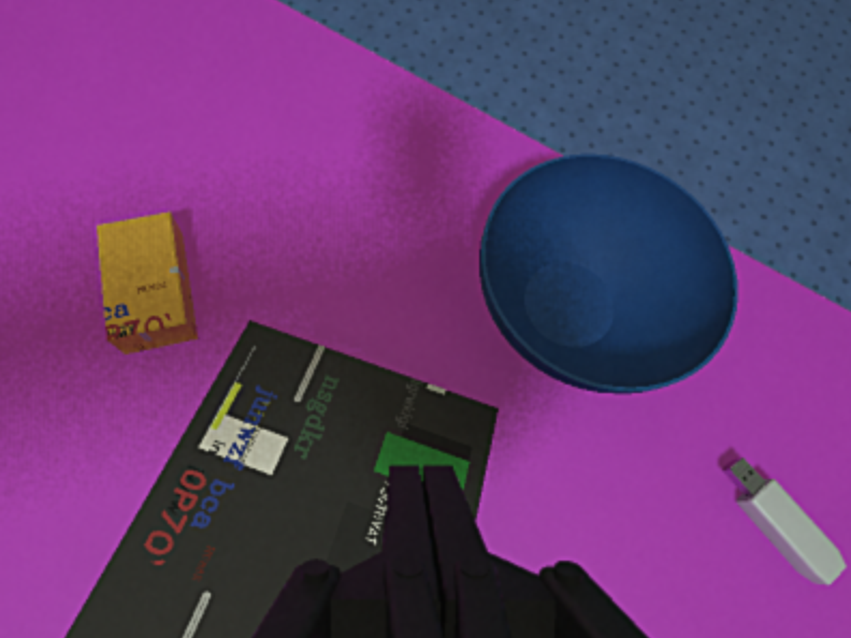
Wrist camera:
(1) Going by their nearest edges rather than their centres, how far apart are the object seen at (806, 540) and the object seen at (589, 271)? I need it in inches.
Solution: 1.9 inches
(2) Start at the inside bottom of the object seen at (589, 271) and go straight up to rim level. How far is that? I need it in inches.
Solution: 1.7 inches
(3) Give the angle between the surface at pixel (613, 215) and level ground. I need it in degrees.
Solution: 55°
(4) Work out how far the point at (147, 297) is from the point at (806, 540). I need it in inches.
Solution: 10.5 inches
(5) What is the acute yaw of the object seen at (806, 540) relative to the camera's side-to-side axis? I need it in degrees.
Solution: 52°
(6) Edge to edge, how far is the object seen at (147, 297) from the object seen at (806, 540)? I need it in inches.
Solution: 8.7 inches
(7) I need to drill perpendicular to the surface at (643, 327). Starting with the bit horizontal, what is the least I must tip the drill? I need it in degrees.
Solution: 46°
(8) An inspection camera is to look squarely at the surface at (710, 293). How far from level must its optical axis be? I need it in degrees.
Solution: 17°
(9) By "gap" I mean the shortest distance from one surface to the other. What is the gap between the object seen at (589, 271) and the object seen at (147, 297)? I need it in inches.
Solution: 4.5 inches
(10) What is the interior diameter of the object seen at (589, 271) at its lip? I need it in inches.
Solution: 3.7 inches
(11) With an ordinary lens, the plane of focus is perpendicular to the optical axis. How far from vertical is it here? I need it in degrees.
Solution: 70°
